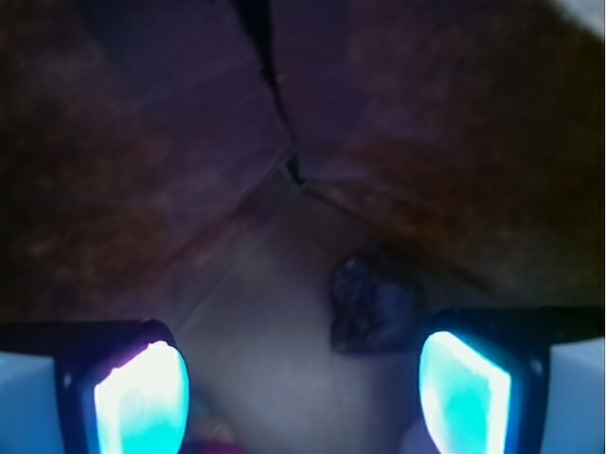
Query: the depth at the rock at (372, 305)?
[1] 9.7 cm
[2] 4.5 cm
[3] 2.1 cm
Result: [1] 9.7 cm
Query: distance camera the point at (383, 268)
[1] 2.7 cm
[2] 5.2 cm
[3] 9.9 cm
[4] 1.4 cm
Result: [3] 9.9 cm
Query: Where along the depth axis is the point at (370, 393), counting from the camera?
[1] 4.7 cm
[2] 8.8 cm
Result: [2] 8.8 cm
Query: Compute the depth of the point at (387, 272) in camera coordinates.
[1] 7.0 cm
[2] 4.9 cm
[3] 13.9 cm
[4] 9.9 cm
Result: [4] 9.9 cm
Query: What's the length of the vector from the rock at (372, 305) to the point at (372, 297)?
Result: 0.2 cm
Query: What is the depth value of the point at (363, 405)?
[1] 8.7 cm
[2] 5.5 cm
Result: [1] 8.7 cm
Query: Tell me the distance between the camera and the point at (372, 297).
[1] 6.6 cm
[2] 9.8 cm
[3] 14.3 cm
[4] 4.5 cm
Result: [2] 9.8 cm
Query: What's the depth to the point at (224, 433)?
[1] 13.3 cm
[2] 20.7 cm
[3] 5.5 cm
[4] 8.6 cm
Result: [4] 8.6 cm
